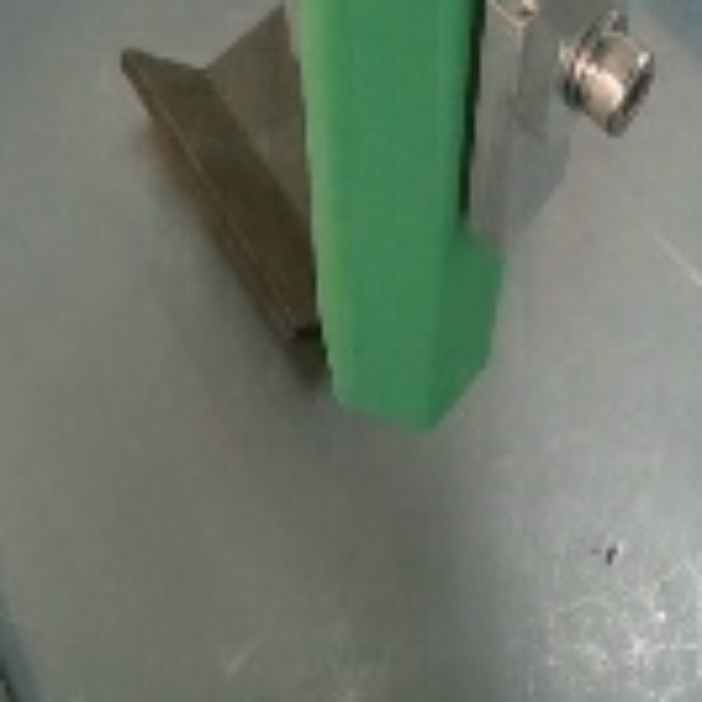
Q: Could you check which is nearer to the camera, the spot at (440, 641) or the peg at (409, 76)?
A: the peg at (409, 76)
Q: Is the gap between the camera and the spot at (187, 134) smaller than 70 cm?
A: yes
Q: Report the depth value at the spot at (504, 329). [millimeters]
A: 293 mm
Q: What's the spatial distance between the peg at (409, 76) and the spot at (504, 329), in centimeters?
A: 18.4 cm
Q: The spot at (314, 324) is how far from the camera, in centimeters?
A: 27.1 cm
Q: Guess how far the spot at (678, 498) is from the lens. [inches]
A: 10.5 in
